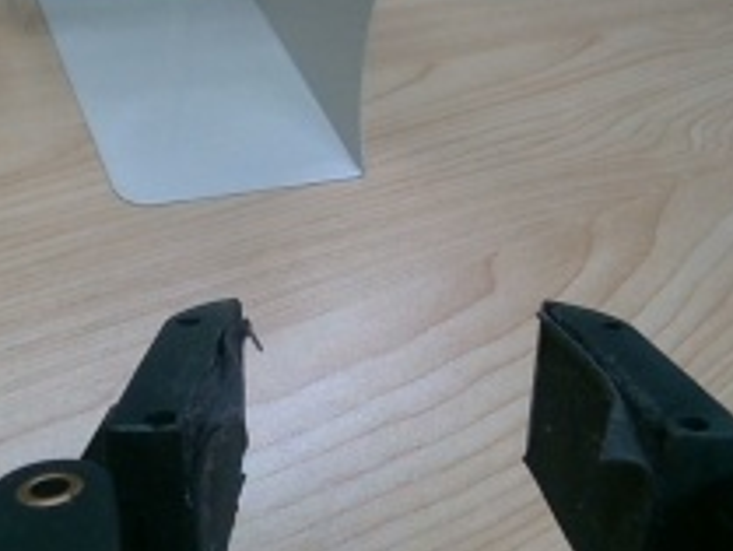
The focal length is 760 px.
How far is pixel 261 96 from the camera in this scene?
0.280 metres

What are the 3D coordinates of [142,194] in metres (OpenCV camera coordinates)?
(-0.069, -0.025, 0.231)

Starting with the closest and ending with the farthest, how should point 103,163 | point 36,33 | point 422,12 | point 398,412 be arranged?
point 398,412 < point 103,163 < point 36,33 < point 422,12

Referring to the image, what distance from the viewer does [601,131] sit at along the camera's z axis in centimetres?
33.7

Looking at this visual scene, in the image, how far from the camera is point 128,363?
0.193 meters

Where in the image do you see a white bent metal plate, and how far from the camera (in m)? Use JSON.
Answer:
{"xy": [205, 71], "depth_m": 0.280}

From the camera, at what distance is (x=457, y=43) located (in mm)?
348

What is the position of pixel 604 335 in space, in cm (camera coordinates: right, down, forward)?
(2.9, 0.7, 9.5)

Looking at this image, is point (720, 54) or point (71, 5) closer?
point (71, 5)

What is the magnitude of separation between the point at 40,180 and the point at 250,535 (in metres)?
0.124

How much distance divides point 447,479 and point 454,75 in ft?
0.626

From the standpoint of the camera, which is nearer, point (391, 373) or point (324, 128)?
point (391, 373)

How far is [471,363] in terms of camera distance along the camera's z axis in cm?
22.9

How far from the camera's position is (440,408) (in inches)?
8.42

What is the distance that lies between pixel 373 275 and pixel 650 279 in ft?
0.353

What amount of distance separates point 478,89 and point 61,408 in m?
0.221

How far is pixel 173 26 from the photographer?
29.2 cm

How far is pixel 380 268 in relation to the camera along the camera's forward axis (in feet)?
0.795
